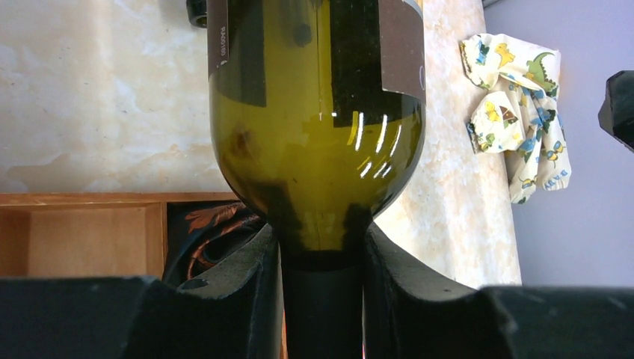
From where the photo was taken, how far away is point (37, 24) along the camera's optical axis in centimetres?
21.1

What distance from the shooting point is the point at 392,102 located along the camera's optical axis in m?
0.089

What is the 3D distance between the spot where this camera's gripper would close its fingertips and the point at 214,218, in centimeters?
7.6

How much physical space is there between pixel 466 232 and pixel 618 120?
11.97 inches

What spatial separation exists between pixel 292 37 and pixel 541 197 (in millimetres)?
828

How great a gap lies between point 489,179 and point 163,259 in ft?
2.077

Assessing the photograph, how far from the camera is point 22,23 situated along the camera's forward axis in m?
0.206

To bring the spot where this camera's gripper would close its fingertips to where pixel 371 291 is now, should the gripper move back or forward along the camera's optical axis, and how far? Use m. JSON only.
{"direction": "back", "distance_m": 0.048}

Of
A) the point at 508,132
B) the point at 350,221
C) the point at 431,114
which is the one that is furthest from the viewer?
the point at 508,132

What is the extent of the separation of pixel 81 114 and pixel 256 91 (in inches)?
8.01

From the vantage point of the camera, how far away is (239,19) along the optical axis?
0.085 metres

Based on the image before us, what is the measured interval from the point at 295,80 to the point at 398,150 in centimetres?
3.5

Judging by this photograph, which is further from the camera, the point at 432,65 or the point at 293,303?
the point at 432,65

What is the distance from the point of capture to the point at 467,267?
54.3 centimetres

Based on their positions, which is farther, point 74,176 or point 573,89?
point 573,89

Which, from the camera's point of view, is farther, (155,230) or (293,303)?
(155,230)

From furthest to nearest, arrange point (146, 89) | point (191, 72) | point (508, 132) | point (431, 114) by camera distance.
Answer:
point (508, 132) → point (431, 114) → point (191, 72) → point (146, 89)

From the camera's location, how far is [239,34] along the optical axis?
3.34 inches

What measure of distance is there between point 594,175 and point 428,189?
1.433 feet

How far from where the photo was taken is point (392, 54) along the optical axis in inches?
3.49

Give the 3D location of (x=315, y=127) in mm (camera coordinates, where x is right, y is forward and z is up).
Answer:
(-2, 82, 13)

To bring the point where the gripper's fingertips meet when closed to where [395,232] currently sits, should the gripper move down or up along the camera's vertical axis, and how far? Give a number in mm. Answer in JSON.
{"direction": "down", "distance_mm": 50}

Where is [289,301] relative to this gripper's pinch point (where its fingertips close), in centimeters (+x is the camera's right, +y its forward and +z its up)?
(-1.1, -4.6, -2.0)

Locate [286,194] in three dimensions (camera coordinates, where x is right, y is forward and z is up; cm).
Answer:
(-1.0, 9.0, -0.4)

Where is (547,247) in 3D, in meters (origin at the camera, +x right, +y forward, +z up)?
(0.509, 0.722, -0.155)

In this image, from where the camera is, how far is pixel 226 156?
93 mm

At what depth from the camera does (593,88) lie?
0.664 metres
